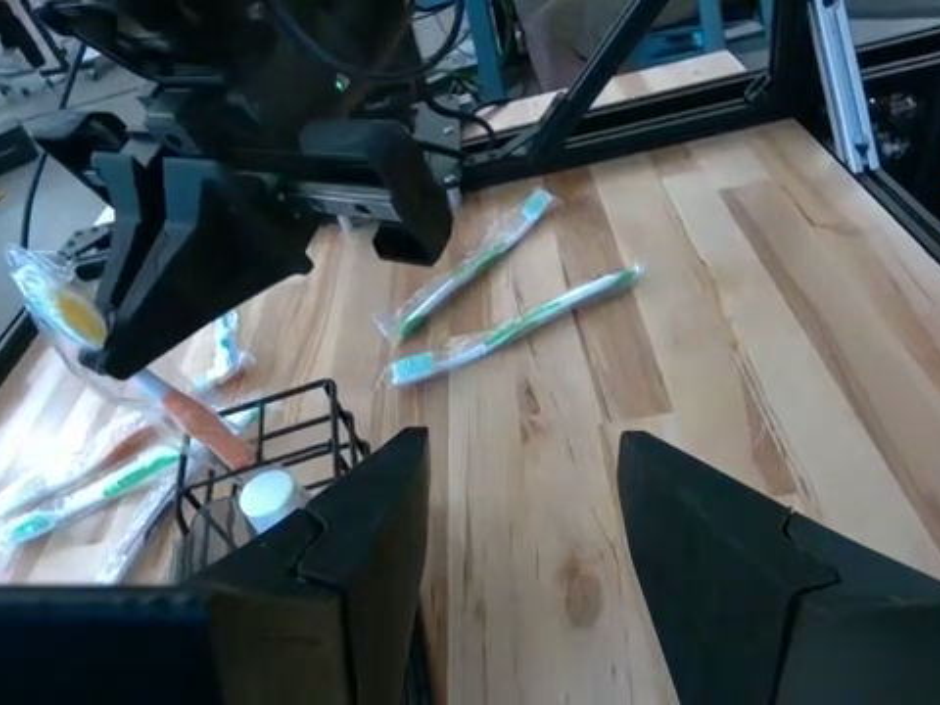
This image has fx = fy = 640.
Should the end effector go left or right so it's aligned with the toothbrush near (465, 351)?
The toothbrush near (465, 351)? left.
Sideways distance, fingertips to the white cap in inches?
3.4 in to the left, roughly.
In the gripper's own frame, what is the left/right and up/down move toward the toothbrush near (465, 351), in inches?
Move 0.5 in to the left and 3.4 in down.
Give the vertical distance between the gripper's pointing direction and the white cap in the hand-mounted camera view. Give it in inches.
Should be 3.1 in down.
